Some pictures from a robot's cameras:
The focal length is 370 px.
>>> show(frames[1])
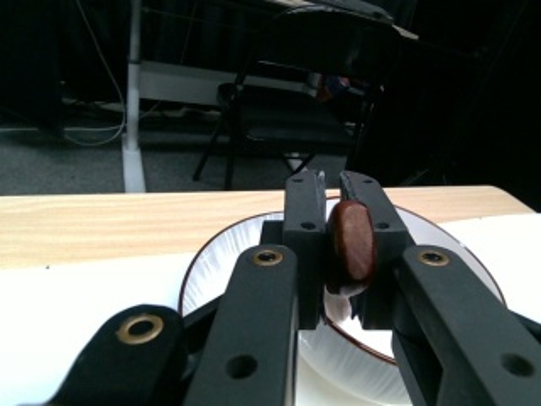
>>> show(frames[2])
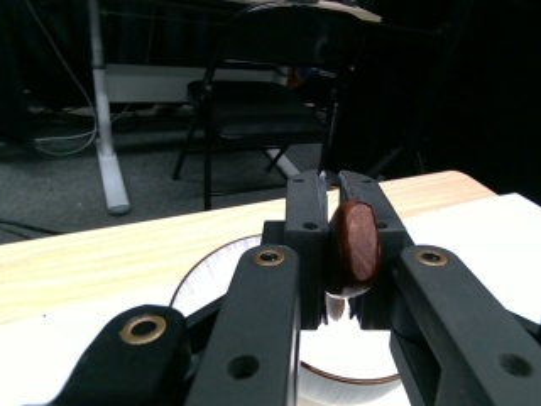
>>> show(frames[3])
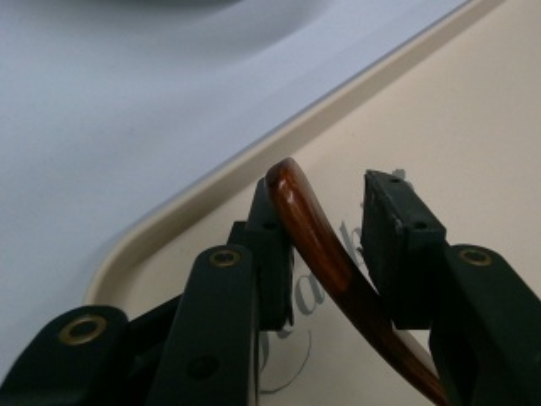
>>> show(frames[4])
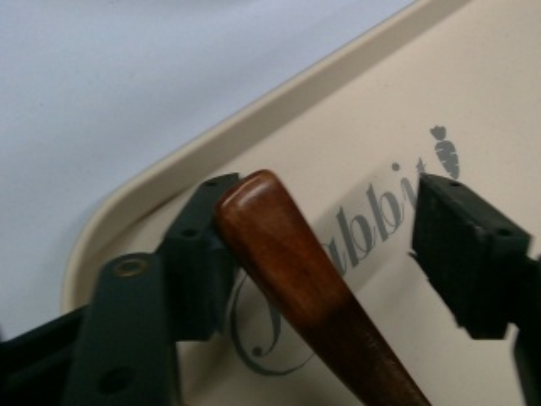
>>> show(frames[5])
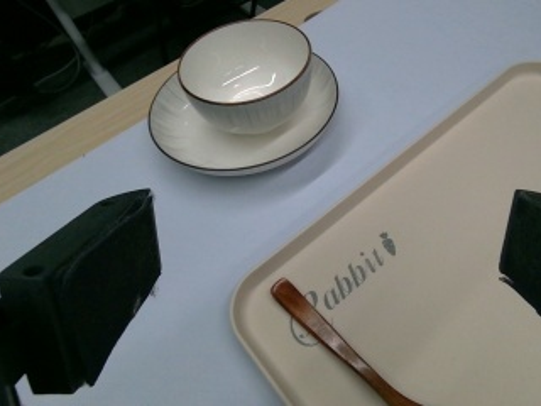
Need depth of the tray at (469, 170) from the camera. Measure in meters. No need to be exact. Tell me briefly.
0.29 m, roughly.
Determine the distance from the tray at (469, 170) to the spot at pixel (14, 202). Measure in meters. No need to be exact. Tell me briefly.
About 0.41 m, straight-line.
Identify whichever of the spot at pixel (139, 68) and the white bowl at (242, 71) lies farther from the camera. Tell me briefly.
The spot at pixel (139, 68) is the more distant one.
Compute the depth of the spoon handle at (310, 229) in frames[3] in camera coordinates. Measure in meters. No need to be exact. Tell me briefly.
0.08 m from the camera.
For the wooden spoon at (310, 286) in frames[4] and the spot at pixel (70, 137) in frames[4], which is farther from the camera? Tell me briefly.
The spot at pixel (70, 137) in frames[4], it's more distant.
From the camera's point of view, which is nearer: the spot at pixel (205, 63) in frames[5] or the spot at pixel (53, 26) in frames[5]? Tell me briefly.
The spot at pixel (205, 63) in frames[5] is the nearer one.
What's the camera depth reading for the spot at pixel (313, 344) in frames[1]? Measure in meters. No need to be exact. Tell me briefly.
0.15 m.
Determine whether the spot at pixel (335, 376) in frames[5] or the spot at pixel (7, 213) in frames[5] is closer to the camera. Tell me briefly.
The closer one is the spot at pixel (335, 376) in frames[5].
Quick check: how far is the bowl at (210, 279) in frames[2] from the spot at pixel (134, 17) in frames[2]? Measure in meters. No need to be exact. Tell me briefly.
~1.39 m
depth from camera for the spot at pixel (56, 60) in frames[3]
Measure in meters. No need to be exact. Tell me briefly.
Depth: 0.14 m.
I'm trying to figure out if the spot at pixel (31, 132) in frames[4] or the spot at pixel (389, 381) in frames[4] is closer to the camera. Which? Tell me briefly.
The spot at pixel (389, 381) in frames[4] is in front.
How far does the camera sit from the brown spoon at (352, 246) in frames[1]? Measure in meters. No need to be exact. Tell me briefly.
I'd say 0.08 m.
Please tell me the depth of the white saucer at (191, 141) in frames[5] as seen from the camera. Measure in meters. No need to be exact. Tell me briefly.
0.36 m.
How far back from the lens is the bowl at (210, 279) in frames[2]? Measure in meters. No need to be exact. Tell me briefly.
0.27 m from the camera.
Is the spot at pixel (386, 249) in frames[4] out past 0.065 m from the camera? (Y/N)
Y
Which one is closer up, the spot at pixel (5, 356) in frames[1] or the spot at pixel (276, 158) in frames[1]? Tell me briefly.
The spot at pixel (5, 356) in frames[1].
